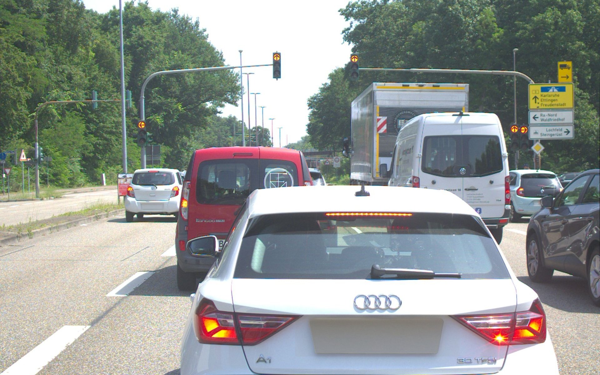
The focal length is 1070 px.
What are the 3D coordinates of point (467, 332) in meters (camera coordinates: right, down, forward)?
(0.71, 0.62, 4.50)

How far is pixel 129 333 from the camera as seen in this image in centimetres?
985

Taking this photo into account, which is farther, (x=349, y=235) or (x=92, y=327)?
(x=92, y=327)

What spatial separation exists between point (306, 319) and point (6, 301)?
8363 millimetres

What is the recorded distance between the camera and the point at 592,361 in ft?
28.3

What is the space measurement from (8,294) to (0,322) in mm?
2403

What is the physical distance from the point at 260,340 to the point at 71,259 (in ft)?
44.9

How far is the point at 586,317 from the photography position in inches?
441

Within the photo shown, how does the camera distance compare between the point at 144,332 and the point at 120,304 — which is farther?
the point at 120,304

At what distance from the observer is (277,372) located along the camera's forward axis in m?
4.45

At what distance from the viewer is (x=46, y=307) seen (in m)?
11.6

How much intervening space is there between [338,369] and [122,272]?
447 inches

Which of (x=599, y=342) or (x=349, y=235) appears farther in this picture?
(x=599, y=342)

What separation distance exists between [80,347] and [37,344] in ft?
1.30

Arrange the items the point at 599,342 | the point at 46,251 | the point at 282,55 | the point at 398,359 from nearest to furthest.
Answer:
the point at 398,359
the point at 599,342
the point at 46,251
the point at 282,55

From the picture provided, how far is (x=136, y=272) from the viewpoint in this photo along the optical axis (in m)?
15.4

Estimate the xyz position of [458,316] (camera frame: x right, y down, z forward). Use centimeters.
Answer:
(67, 55, 445)

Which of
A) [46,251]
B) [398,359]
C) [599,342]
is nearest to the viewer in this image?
[398,359]

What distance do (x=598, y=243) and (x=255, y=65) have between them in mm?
36361

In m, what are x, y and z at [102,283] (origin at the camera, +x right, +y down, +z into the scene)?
(-2.58, 1.31, 14.14)

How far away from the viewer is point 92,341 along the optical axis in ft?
30.6

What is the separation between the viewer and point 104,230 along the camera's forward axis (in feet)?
83.9

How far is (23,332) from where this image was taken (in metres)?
9.89
